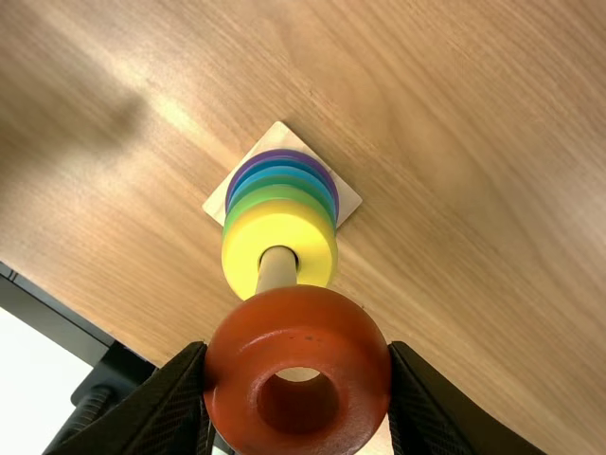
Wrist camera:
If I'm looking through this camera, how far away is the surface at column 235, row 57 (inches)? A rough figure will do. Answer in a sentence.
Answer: Looking through the camera, the surface at column 235, row 57 is about 10 inches away.
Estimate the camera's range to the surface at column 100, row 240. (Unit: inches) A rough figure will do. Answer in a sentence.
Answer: The surface at column 100, row 240 has a depth from the camera of 11 inches.
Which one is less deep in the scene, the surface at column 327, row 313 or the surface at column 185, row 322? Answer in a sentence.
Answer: When the surface at column 327, row 313 and the surface at column 185, row 322 are compared by distance to the camera, the closer is the surface at column 327, row 313.
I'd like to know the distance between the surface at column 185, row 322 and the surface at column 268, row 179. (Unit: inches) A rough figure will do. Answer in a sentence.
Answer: The vector from the surface at column 185, row 322 to the surface at column 268, row 179 has a length of 7 inches.
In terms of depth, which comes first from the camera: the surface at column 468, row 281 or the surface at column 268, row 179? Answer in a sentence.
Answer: Between the surface at column 268, row 179 and the surface at column 468, row 281, the nearer to the camera turns out to be the surface at column 268, row 179.
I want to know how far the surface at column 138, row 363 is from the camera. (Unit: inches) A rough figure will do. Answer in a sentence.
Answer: The camera is separated from the surface at column 138, row 363 by 13 inches.
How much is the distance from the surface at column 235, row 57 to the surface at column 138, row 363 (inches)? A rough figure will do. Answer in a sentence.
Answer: The surface at column 138, row 363 lies at a distance from the surface at column 235, row 57 of about 11 inches.
